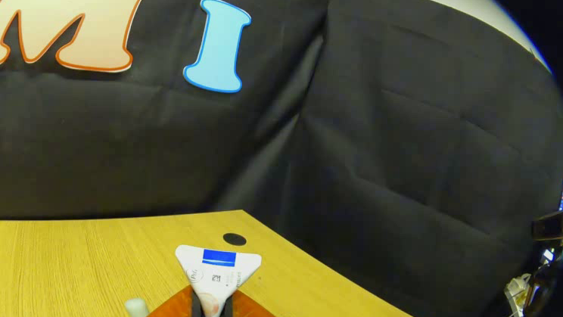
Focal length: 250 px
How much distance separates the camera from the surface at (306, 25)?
73.8 cm
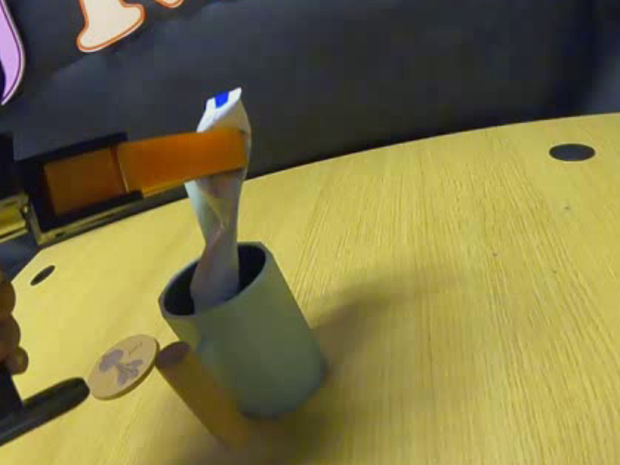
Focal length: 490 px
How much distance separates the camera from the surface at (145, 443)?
27.3 cm
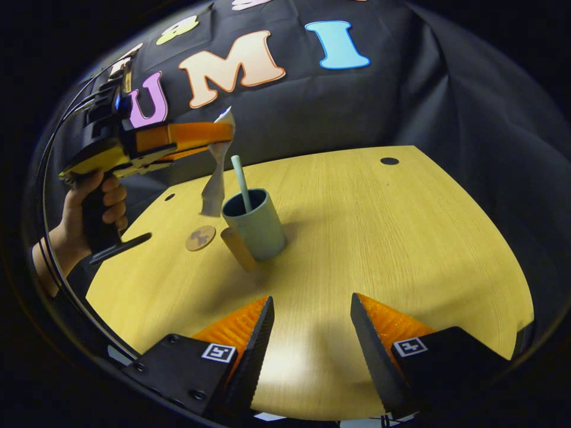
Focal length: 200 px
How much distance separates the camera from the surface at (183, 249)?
34.6 cm
